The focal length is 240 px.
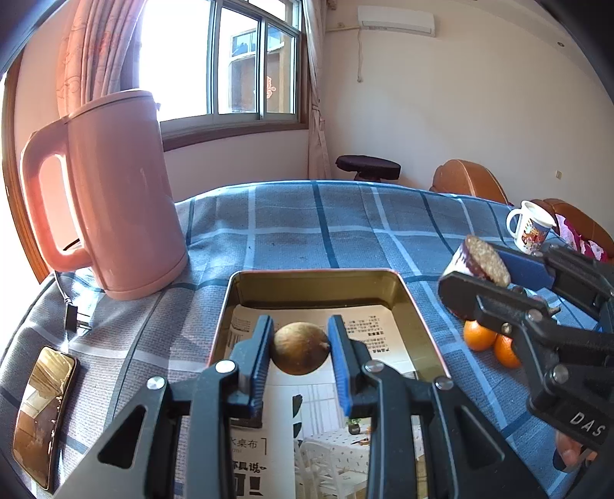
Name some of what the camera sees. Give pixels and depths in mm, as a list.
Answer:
- round brown fruit (301, 348): 96 mm

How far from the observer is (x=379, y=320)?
8.23 inches

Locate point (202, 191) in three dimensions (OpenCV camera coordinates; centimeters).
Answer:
(-53.5, -38.8, 116.7)

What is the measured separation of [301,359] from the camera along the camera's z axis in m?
0.10

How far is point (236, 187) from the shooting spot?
0.36 metres

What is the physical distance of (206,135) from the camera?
105.4 cm

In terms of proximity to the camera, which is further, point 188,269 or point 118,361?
point 188,269

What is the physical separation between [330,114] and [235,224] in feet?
7.94

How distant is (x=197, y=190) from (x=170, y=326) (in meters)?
1.12

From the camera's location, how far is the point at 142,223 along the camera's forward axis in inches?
8.33

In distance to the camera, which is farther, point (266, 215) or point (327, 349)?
point (266, 215)

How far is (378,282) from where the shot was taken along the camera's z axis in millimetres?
210

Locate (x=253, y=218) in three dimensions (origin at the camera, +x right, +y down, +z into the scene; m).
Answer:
(-0.069, -0.064, 0.335)

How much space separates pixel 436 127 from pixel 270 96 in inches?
63.97

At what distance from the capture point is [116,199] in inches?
7.03

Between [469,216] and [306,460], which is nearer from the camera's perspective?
[306,460]

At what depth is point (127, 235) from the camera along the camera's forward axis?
7.88 inches

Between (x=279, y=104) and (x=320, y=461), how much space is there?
2281mm
